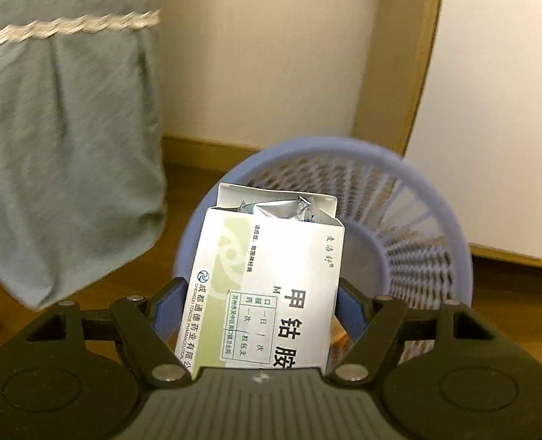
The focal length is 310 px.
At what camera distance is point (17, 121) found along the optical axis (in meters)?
0.272

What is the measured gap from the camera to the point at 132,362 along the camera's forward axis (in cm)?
6.7

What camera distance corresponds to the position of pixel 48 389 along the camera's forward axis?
0.150ft

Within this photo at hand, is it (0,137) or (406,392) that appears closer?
(406,392)

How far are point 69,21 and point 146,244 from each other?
1.212ft

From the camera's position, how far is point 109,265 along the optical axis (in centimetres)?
44.8

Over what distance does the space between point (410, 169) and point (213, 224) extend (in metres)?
0.163

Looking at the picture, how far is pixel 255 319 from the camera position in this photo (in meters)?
0.120

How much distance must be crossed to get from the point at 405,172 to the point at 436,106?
21.1 centimetres

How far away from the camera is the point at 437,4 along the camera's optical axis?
0.286 metres

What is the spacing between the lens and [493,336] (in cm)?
6.6

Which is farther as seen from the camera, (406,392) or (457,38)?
(457,38)

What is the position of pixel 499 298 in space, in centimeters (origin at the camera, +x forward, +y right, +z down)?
(50.0, 46.2, 16.3)

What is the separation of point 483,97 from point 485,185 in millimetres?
138

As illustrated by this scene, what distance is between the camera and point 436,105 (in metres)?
0.358

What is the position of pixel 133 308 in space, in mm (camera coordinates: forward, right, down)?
(89, -43, 28)

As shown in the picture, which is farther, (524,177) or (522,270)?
(522,270)

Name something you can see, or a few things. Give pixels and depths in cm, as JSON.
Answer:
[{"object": "pale blue perforated basket", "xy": [428, 200], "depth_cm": 22.3}, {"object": "grey-green bed skirt", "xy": [42, 149], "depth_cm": 31.3}, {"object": "white cabinet", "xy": [521, 129], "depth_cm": 34.7}]
